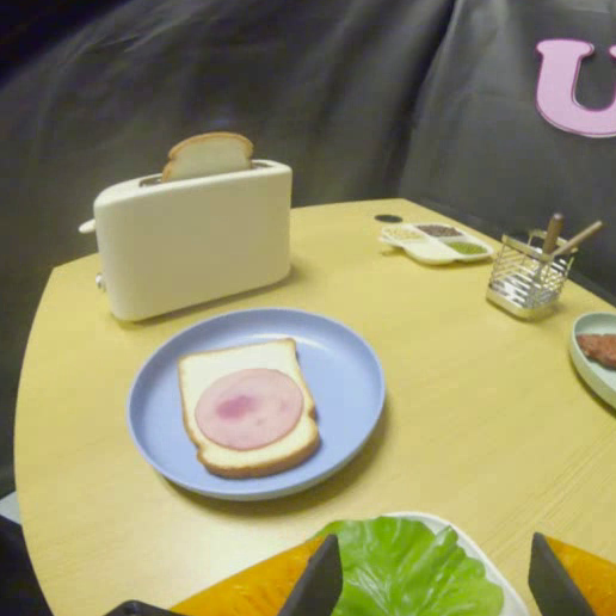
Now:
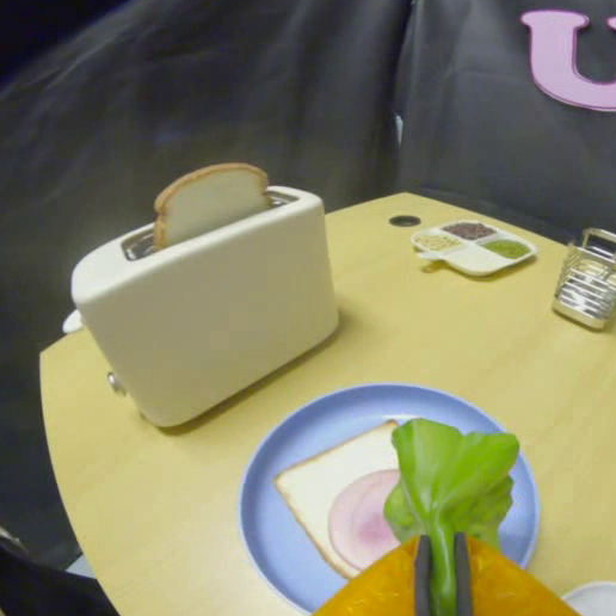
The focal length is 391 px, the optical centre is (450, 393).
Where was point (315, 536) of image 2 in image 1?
[186, 404]
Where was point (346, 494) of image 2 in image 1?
[225, 379]
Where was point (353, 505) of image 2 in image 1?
[226, 387]
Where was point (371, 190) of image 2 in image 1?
[374, 193]
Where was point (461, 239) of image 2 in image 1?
[427, 235]
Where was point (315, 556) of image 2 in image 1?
[178, 419]
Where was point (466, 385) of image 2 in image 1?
[373, 335]
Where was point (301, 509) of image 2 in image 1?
[187, 383]
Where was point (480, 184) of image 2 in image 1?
[472, 199]
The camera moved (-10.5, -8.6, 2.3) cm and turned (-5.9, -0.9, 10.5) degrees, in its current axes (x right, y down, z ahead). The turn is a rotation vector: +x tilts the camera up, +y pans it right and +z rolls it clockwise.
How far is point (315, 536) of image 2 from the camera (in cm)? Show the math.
In image 1: (186, 404)
Lens distortion: too large to triangulate
Depth by eye ≈ 23.1 cm
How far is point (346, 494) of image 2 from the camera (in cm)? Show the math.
In image 1: (225, 379)
Lens distortion: too large to triangulate
Depth by eye ≈ 25.2 cm
